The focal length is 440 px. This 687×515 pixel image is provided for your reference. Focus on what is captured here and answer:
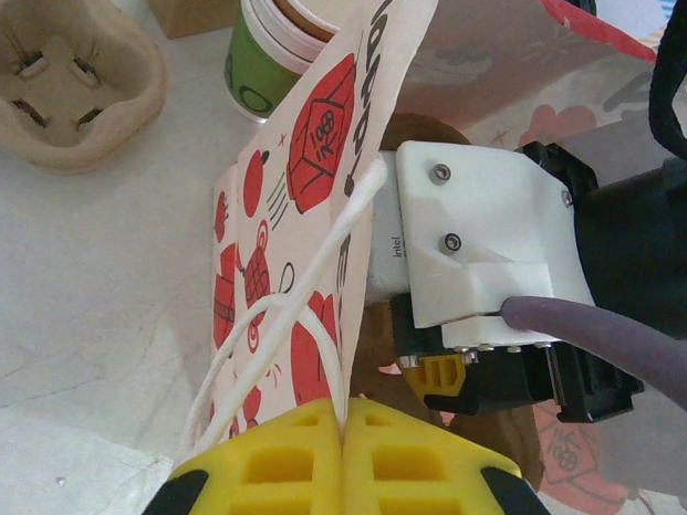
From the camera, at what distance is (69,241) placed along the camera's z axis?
0.28 meters

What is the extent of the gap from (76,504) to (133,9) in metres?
0.34

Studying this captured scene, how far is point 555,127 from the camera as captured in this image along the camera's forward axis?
19.9 cm

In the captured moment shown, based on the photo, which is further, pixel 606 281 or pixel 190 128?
pixel 190 128

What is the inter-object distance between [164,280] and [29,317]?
82 millimetres

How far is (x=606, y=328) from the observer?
0.07m

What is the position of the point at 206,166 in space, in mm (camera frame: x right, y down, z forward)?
(-105, -70, 330)

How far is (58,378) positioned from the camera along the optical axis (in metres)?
0.27

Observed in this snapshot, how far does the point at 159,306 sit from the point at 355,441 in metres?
0.26

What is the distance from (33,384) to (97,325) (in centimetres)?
4.8

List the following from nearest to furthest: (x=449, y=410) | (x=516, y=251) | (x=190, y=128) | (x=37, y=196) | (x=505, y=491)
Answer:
1. (x=505, y=491)
2. (x=516, y=251)
3. (x=449, y=410)
4. (x=37, y=196)
5. (x=190, y=128)

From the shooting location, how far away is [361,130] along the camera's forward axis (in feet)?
0.32

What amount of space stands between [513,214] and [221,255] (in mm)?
207

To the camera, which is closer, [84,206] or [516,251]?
[516,251]

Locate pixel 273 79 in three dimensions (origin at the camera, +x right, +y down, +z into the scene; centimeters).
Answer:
(-4.6, -11.7, 28.2)

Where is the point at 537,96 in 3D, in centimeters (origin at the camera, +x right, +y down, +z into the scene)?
(9.1, -7.6, 20.4)

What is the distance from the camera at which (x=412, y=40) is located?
0.293ft

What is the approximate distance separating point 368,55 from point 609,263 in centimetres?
9.5

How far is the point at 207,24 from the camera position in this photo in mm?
336

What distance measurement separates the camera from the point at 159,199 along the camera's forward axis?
31.1 centimetres

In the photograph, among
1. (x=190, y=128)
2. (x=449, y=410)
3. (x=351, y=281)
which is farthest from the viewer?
(x=190, y=128)

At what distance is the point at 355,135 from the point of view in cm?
10.0
